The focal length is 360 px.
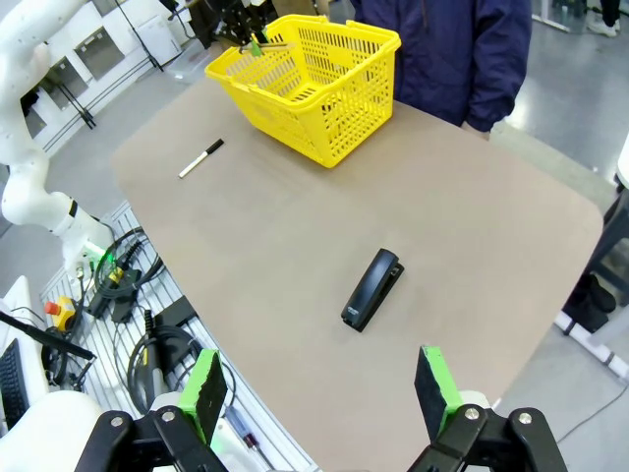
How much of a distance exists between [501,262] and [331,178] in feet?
1.125

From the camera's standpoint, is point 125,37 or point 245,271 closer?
point 245,271

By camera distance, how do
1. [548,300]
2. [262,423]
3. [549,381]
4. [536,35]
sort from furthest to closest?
[536,35], [549,381], [262,423], [548,300]

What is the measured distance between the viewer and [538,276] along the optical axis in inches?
18.03

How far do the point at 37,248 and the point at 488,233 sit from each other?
3.524 m

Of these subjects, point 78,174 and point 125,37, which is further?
point 125,37

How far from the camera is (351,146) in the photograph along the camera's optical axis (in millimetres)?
660

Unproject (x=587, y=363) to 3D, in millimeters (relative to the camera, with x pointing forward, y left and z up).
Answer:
(1049, -1069, -465)

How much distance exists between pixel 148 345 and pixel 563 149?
2.098m

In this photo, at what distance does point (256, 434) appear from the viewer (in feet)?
1.933

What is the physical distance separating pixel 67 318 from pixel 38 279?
2.198m

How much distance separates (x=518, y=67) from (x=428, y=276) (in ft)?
1.639

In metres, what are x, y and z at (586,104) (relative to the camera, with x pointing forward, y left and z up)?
(1.712, -1.775, 0.915)

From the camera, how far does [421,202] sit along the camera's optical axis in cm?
58.4

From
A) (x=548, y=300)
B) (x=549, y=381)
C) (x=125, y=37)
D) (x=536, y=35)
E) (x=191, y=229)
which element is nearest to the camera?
(x=548, y=300)

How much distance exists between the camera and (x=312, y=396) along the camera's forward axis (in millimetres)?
469

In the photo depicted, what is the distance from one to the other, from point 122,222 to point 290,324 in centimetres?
78.6

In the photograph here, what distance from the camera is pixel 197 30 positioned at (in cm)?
204.1

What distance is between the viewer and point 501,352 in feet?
1.389

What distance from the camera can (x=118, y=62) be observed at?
11.913ft

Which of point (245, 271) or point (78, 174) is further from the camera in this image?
point (78, 174)

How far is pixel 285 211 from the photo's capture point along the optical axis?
0.656 metres

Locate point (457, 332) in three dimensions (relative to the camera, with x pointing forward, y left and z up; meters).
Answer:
(0.458, -0.198, -0.122)
